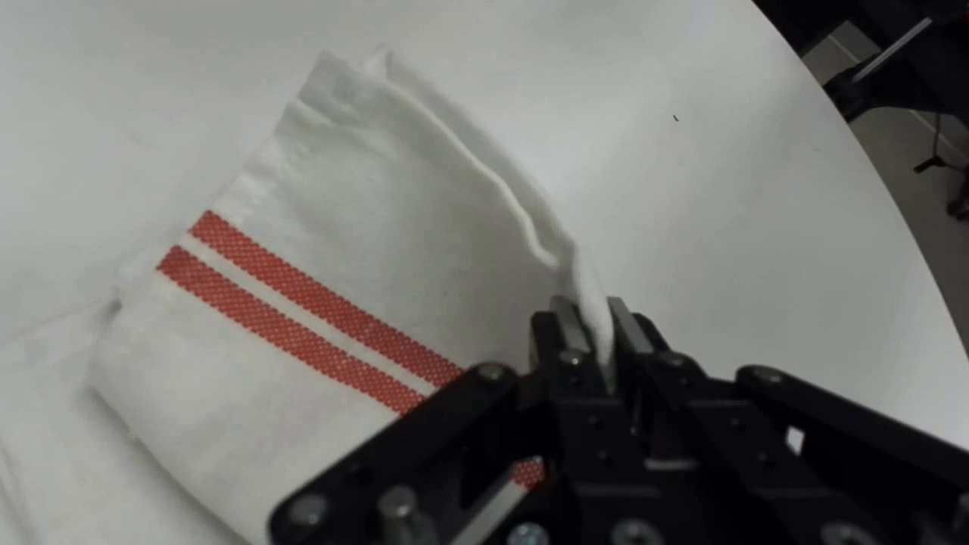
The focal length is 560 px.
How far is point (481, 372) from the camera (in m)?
0.122
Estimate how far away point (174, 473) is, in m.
0.176
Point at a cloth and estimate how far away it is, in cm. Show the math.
Location: (365, 269)
Edge pixels: (197, 498), (508, 160)
Size in the image = √((508 − 197)² + (498 − 160)²) = 459 px
True size ≈ 14.6 cm
Distance from the camera = focal length × true size ÷ size in the image = 560 × 14.6 ÷ 459 = 17.8 cm
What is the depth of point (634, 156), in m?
0.319
